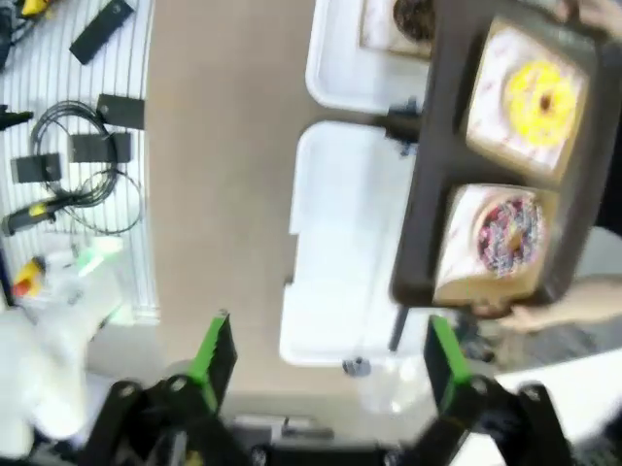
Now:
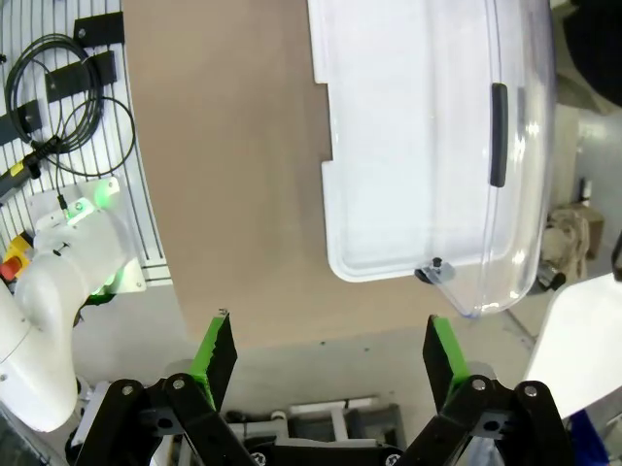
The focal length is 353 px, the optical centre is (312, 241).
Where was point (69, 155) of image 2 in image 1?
[83, 210]
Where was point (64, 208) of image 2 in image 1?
[75, 253]
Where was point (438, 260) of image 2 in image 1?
[360, 359]
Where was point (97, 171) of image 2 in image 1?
[106, 229]
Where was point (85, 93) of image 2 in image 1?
[101, 164]
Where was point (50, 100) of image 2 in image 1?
[70, 160]
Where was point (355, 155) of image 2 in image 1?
[310, 281]
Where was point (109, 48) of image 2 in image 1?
[127, 130]
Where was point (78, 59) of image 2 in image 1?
[98, 132]
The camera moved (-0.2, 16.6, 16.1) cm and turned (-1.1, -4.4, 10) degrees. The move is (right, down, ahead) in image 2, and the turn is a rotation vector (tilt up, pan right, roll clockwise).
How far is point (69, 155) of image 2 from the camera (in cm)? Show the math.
Match in image 1: (83, 210)
Lens distortion: too large to triangulate
Estimated depth ≈ 54.2 cm
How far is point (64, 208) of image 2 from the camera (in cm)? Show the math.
Match in image 1: (75, 253)
Lens distortion: too large to triangulate
Estimated depth ≈ 52.8 cm
